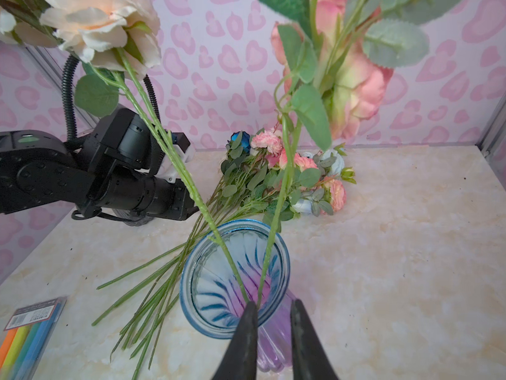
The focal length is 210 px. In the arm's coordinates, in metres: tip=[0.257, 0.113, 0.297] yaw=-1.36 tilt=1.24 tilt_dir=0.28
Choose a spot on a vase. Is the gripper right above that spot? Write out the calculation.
Vase: at (212, 302)
Going straight down, the gripper lands at: (310, 379)
Gap right in the image ~ -0.074 m
Gap up in the image ~ 0.039 m
Image right, in the arm's axes = (cos(yaw), sin(yaw)) = (cos(-1.36), sin(-1.36)) = (0.209, -0.978)
Image up, in the arm's axes = (-sin(yaw), cos(yaw)) = (0.978, 0.209)
Move = gap right * image right + gap up * image up = -0.074 * (0.209, -0.978) + 0.039 * (0.978, 0.209) = (0.023, 0.081) m
Goal = tip + move = (0.257, 0.113) + (0.023, 0.081) = (0.280, 0.194) m
Length of the move = sqrt(0.023**2 + 0.081**2) = 0.084 m
Lined up (within 0.02 m)? 0.084 >= 0.02, so no
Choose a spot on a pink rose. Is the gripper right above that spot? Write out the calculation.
Pink rose: at (334, 185)
Going straight down, the gripper lands at: (310, 379)
Gap right in the image ~ 0.089 m
Gap up in the image ~ 0.277 m
Image right, in the arm's axes = (cos(yaw), sin(yaw)) = (cos(-1.36), sin(-1.36)) = (0.209, -0.978)
Image up, in the arm's axes = (-sin(yaw), cos(yaw)) = (0.978, 0.209)
Move = gap right * image right + gap up * image up = 0.089 * (0.209, -0.978) + 0.277 * (0.978, 0.209) = (0.290, -0.029) m
Goal = tip + move = (0.257, 0.113) + (0.290, -0.029) = (0.547, 0.084) m
Length of the move = sqrt(0.290**2 + (-0.029)**2) = 0.291 m
Lined up (within 0.02 m)? 0.291 >= 0.02, so no
